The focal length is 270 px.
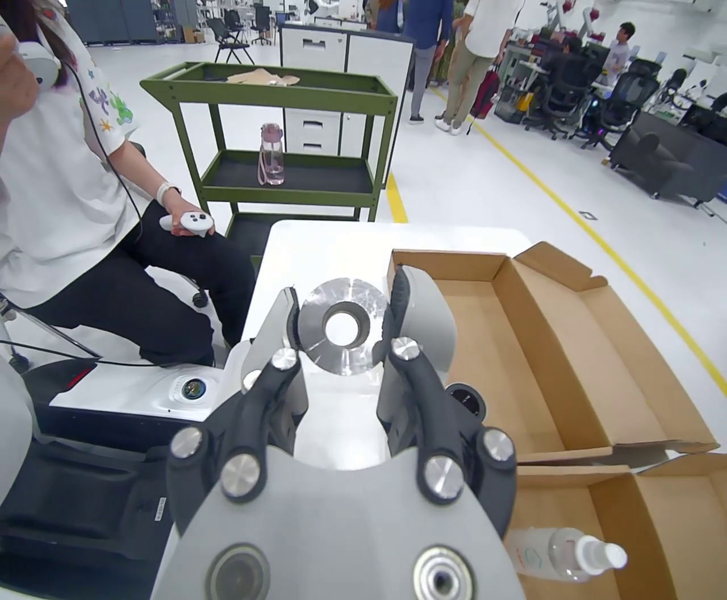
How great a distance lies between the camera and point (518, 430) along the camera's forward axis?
0.34 meters

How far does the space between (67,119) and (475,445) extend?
0.78 metres

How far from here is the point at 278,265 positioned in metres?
0.53

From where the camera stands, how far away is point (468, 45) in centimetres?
228.4

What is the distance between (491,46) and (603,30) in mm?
2968

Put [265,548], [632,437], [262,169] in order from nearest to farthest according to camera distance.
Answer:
[265,548] < [632,437] < [262,169]

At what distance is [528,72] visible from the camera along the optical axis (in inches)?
132.13

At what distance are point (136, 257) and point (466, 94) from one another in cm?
324.1

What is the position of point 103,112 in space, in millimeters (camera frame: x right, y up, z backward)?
(-524, 372, -534)

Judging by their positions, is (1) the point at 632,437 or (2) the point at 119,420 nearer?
(1) the point at 632,437

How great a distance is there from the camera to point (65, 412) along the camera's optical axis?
1.690ft

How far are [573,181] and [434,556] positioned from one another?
3185mm

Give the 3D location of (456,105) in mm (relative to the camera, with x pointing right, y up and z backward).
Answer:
(1096, 1938, -2786)

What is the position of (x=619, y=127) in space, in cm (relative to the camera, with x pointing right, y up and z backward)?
(314.6, 189.7, -287.7)

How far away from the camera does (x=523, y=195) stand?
2.04 m

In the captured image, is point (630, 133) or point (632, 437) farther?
point (630, 133)

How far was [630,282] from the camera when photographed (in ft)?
4.65

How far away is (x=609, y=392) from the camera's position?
32.7 cm

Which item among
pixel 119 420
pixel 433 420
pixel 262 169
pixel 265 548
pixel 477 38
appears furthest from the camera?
pixel 477 38

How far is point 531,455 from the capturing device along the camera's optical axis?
0.26 meters

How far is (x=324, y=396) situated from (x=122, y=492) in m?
0.52

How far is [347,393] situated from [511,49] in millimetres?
5280

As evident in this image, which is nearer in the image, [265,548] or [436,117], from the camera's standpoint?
[265,548]
